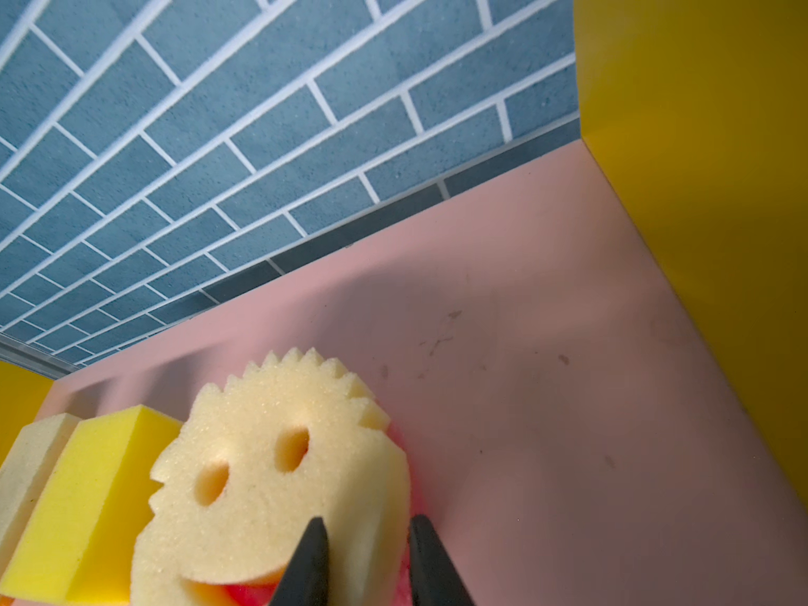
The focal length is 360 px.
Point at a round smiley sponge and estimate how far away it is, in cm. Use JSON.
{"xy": [282, 453], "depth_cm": 11.9}
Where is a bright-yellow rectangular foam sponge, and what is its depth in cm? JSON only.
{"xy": [68, 567], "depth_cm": 16.3}
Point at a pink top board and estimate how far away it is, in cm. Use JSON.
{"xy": [612, 503], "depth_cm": 10.1}
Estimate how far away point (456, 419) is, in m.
0.135
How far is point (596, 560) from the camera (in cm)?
9.7
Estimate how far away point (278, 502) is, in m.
0.102
